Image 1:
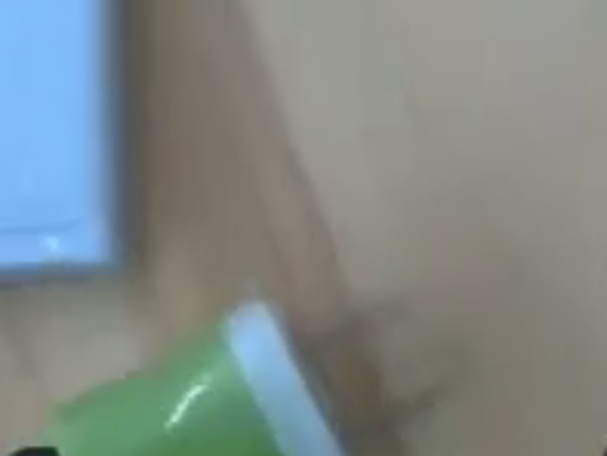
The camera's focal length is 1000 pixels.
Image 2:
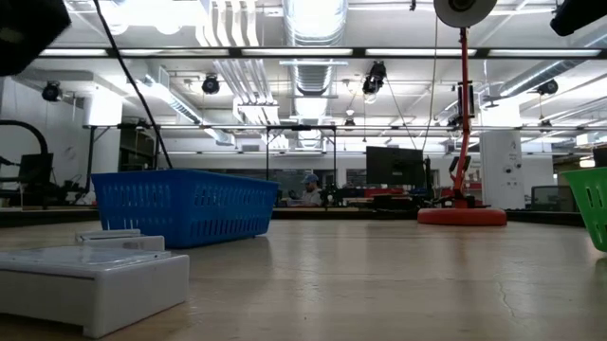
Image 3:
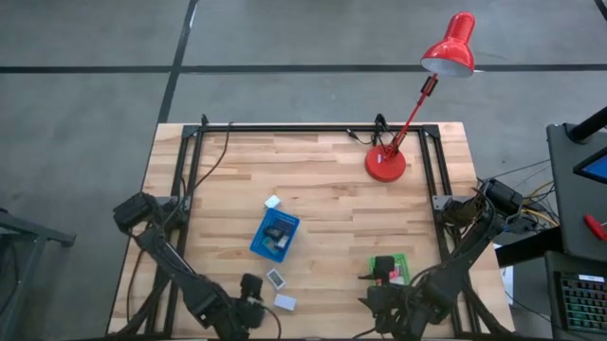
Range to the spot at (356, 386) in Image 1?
Roughly 0.149 metres.
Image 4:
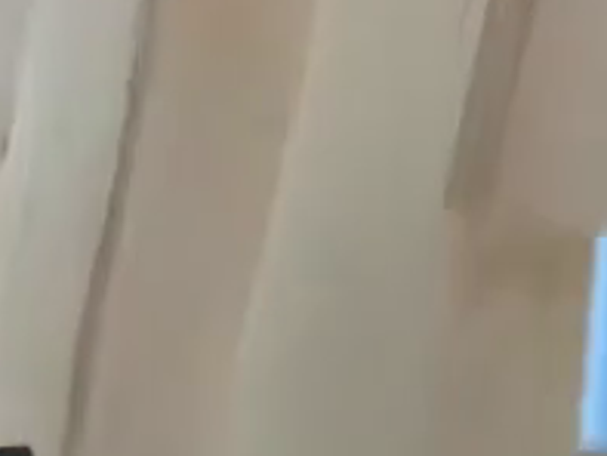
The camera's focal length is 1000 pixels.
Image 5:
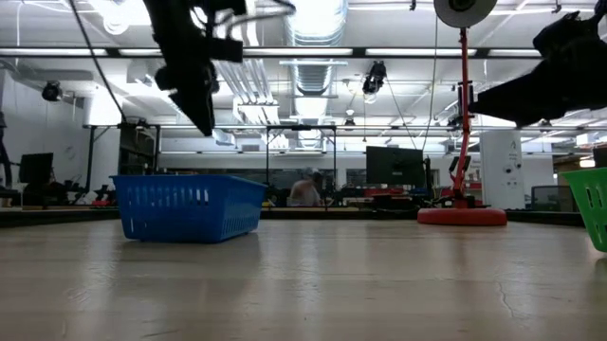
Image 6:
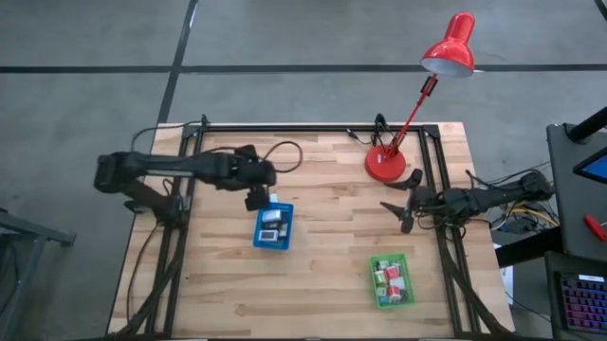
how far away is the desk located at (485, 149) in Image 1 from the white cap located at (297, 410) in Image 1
Somewhere around 0.054 metres.
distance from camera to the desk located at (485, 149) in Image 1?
Approximately 0.154 metres.
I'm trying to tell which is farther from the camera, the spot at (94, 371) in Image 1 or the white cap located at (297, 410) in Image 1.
My answer is the spot at (94, 371) in Image 1.
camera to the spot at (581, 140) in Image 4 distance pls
I'd say 0.243 metres.
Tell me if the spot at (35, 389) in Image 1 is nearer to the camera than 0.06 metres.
No.
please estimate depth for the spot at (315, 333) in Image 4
About 0.263 metres.
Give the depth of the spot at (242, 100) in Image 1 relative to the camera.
Around 0.157 metres.
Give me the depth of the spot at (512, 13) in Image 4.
Maybe 0.251 metres.
